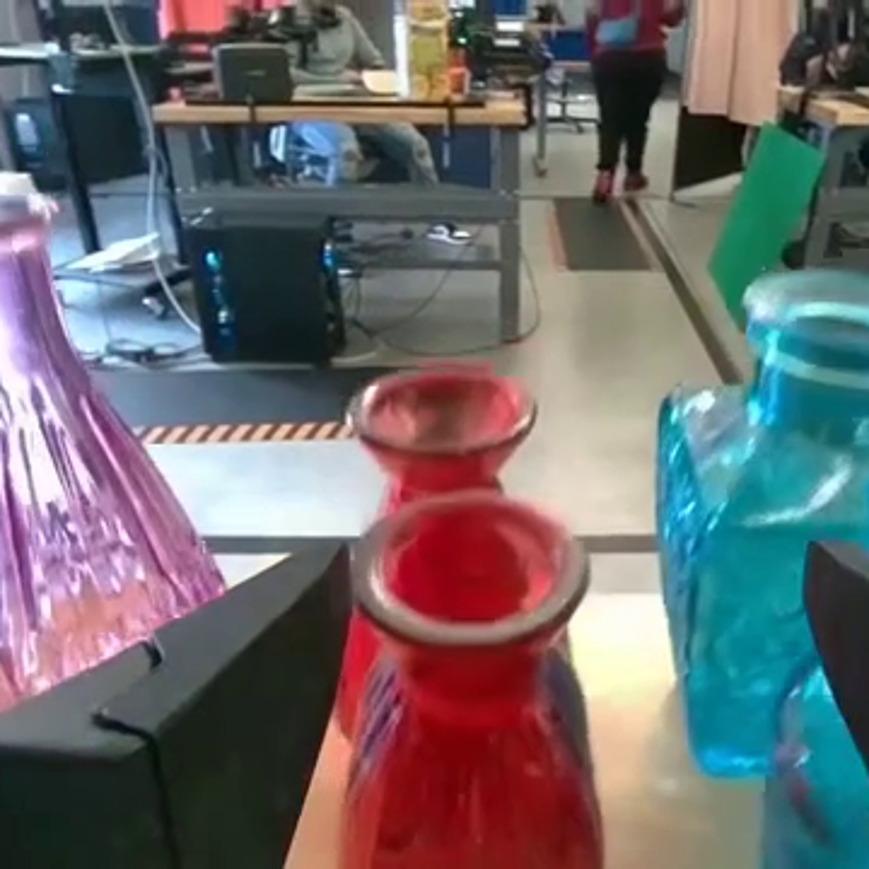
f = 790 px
Prompt: TCP to the red vase at column 471, row 797, side/vertical/depth components? Reply in plain English.
Response: 1.7 cm left, 4.2 cm down and 0.0 cm forward in the hand's frame.

Prompt: What is the current distance between the fingertips and the turquoise bottle at column 802, row 459? Answer in a sentence.
Response: The turquoise bottle at column 802, row 459 is 7.9 cm away.

Prompt: how far in front of the tool tip is the tall pink vase at column 85, row 558, along the approach
Tell me briefly.
Response: Roughly 7.0 cm.

Prompt: Side offset from my fingertips to the tall pink vase at column 85, row 558? Reply in plain English.
Response: 11.4 cm left to line up with the tall pink vase at column 85, row 558.

